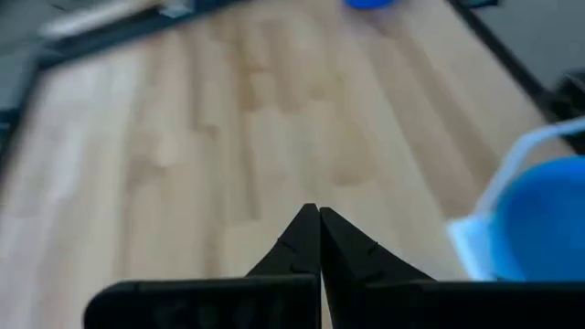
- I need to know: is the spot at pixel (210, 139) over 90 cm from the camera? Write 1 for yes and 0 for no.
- 0
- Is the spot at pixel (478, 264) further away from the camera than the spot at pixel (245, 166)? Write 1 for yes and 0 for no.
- 0
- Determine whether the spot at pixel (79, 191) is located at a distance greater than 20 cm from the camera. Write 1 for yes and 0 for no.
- 1
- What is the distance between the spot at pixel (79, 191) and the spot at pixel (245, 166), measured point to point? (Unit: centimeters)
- 24.3 cm.
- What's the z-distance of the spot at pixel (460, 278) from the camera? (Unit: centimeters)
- 25.1 cm.
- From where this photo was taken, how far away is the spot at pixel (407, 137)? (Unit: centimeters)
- 32.9 cm.
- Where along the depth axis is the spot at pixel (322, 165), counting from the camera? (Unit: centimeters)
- 33.6 cm.
